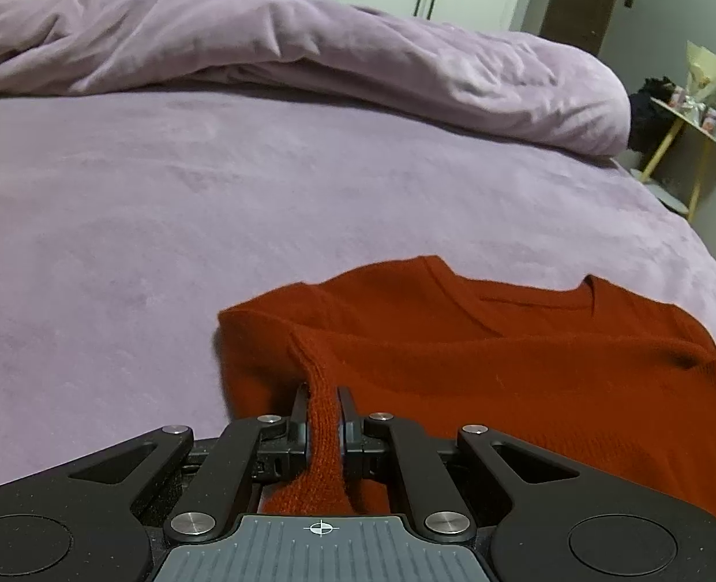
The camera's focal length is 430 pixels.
(1) Compute the depth of the surface at 626,266 in camera coordinates. Measure in metres. Tell me briefly.
Solution: Somewhere near 0.443 m.
(2) Compute the depth of the surface at 651,374 in camera coordinates. Measure in metres. Tell me briefly.
Solution: Somewhere near 0.273 m.
(3) Compute the depth of the surface at 412,156 in camera coordinates. Measure in metres. Tell me briefly.
Solution: Somewhere near 0.526 m.
(4) Compute the depth of the surface at 108,35 in camera coordinates. Measure in metres. Tell me briefly.
Solution: Somewhere near 0.499 m.
